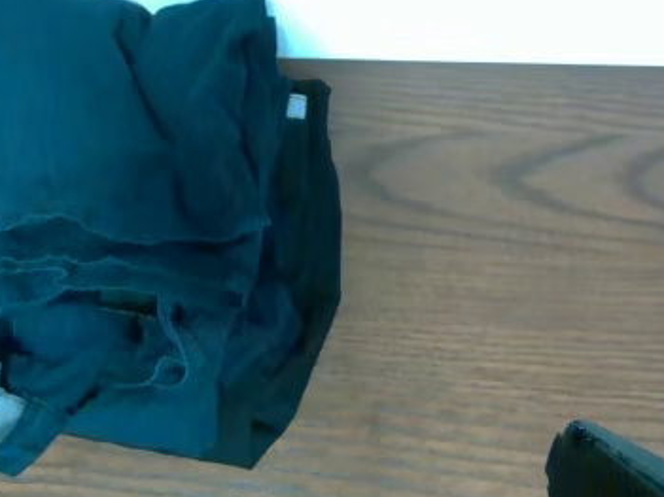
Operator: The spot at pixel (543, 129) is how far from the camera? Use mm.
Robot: 492 millimeters
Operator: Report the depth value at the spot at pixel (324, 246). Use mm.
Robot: 429 millimeters
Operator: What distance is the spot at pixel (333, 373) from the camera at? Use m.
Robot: 0.411 meters
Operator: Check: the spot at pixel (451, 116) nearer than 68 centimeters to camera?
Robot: yes
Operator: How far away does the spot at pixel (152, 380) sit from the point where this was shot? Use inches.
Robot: 12.4 inches
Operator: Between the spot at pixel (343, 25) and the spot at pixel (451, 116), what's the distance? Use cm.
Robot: 10.9 centimeters
